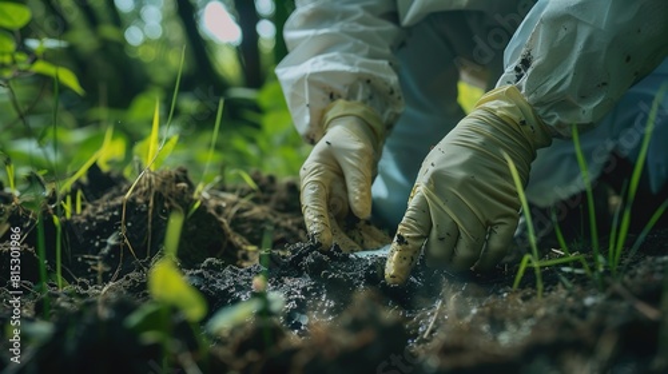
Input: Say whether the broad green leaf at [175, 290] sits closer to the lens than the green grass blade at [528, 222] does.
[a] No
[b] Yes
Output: [b] Yes
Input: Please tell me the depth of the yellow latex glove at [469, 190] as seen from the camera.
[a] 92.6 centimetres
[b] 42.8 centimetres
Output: [a] 92.6 centimetres
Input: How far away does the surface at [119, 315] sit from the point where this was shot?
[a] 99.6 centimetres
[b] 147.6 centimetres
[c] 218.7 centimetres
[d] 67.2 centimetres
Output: [d] 67.2 centimetres
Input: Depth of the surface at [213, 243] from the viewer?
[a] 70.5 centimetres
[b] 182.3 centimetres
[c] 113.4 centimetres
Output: [c] 113.4 centimetres
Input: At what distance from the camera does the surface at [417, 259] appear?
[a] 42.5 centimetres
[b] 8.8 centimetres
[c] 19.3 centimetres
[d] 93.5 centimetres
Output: [d] 93.5 centimetres
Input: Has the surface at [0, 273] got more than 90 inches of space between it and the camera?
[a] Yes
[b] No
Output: [b] No
